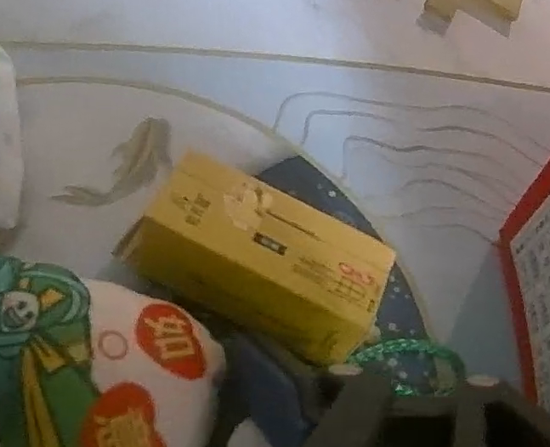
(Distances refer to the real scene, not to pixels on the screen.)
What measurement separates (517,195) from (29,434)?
0.211m

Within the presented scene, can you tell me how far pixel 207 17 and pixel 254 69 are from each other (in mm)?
38

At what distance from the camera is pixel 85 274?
0.194 metres

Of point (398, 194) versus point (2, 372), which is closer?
point (2, 372)

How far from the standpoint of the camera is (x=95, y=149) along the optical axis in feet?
0.731

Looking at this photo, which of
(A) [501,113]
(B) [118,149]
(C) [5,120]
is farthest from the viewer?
(A) [501,113]

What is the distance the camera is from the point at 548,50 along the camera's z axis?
0.326m

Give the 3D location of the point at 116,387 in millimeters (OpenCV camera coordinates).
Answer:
(-34, 37, 137)

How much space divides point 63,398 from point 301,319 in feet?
0.232

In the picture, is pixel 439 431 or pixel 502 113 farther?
pixel 502 113

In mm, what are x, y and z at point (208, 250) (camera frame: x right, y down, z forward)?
(-18, 7, 172)

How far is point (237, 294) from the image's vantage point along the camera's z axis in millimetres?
179

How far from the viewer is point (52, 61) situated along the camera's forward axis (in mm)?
243

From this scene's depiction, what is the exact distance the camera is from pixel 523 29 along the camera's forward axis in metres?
0.330

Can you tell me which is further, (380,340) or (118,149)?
(118,149)

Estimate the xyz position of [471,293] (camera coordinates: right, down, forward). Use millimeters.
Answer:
(73, 25, 224)

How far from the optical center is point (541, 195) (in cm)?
21.0

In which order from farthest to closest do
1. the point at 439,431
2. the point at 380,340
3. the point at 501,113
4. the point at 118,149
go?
the point at 501,113, the point at 118,149, the point at 380,340, the point at 439,431

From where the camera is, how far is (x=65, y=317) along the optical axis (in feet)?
0.464

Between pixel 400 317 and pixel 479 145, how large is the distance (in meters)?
0.097

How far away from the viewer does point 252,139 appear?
0.790 ft

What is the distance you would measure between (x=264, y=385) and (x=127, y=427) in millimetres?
37

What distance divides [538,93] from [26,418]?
0.278 m
